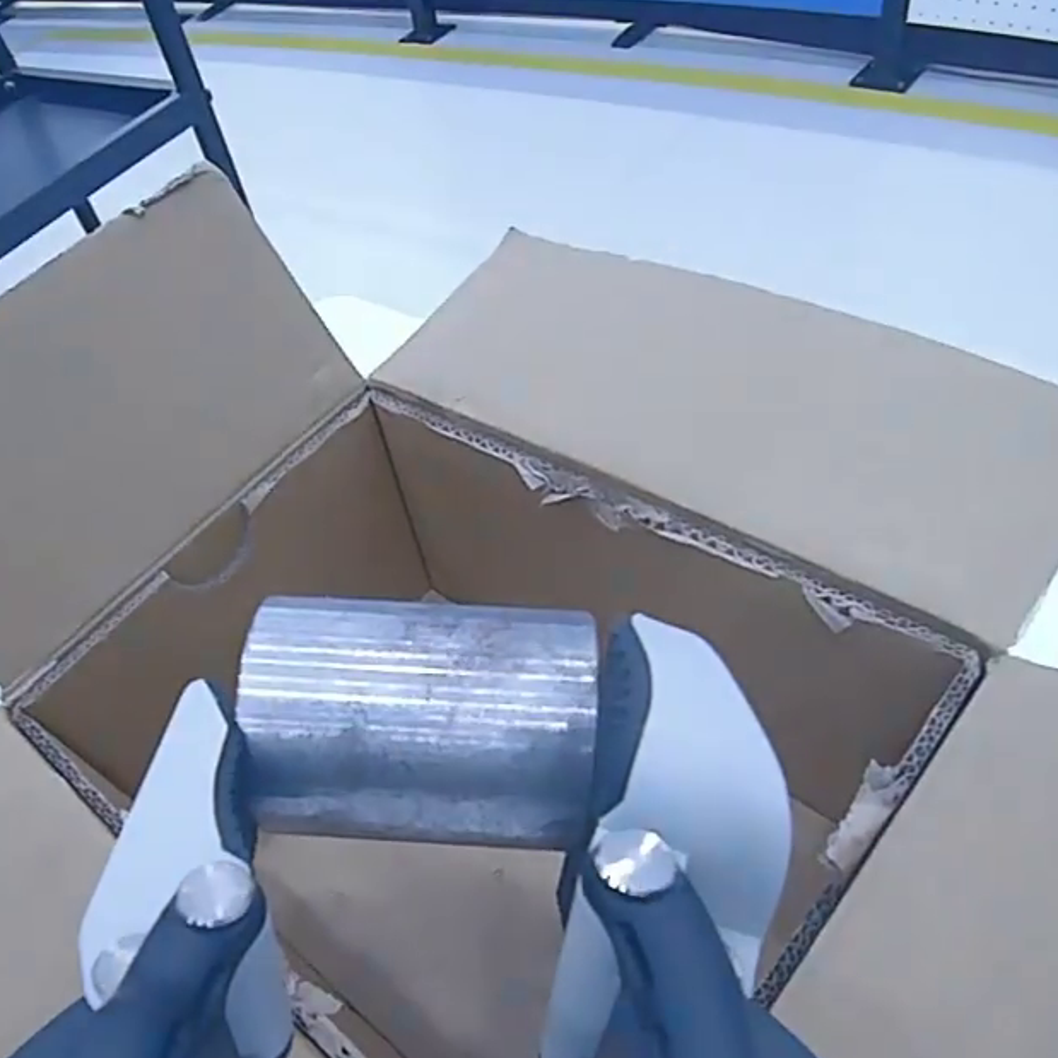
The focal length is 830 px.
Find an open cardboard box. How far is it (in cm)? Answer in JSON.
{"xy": [730, 518], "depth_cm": 31.1}
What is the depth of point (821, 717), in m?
0.35
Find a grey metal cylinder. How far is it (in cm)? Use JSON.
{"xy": [405, 696], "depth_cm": 10.9}
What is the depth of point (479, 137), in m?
2.19
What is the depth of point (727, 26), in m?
2.14
